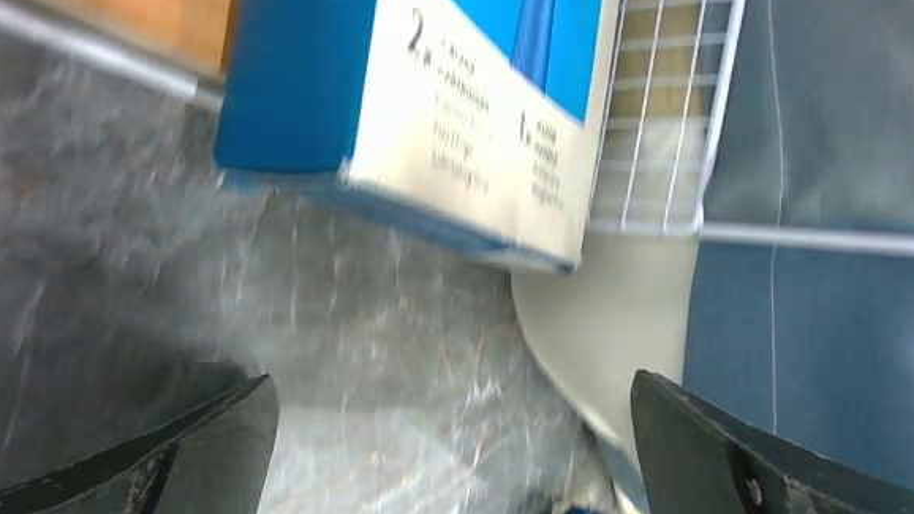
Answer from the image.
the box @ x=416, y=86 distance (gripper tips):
7 cm
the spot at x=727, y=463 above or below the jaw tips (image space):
below
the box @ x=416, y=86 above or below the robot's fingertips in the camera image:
above
